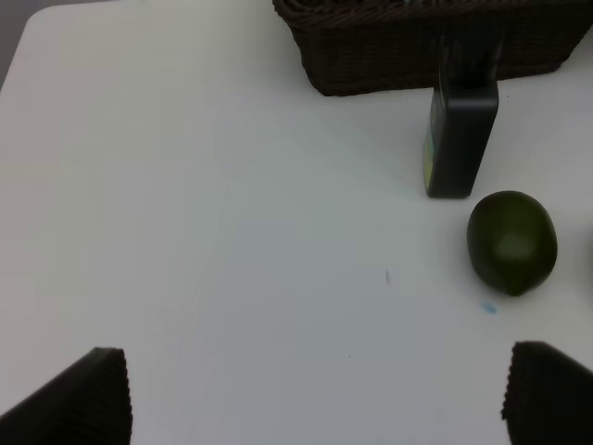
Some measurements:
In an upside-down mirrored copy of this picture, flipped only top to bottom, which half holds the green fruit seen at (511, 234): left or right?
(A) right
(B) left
A
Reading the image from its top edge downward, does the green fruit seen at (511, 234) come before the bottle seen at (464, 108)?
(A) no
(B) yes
A
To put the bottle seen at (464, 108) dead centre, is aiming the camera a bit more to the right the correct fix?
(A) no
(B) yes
B
